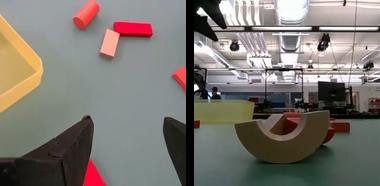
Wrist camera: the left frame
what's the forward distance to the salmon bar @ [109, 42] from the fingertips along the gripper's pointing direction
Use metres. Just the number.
0.269
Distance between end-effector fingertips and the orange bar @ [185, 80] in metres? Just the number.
0.308
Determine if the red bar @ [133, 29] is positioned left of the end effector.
No.
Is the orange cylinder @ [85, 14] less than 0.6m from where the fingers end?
Yes.
